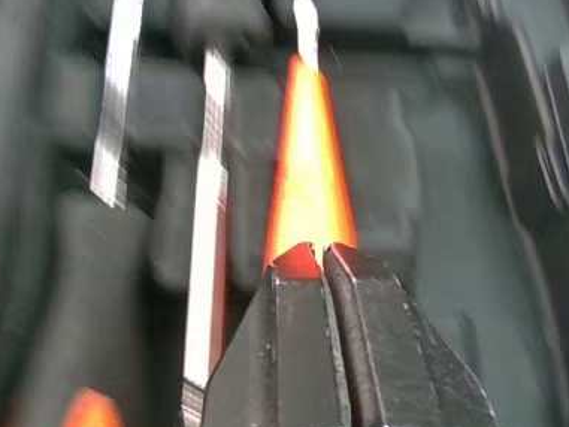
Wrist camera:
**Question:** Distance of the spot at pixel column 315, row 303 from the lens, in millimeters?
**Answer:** 73 millimeters, roughly.

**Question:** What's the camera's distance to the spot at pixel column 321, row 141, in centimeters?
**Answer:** It's 12.8 centimeters away.

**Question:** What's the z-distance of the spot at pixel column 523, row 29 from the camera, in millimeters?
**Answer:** Close to 154 millimeters.

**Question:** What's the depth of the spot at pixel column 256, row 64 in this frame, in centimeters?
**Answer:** Close to 14.6 centimeters.

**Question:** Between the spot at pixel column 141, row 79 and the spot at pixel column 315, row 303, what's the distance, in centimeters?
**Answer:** About 8.2 centimeters.

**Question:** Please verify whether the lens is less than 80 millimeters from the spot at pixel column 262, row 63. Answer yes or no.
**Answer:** No.

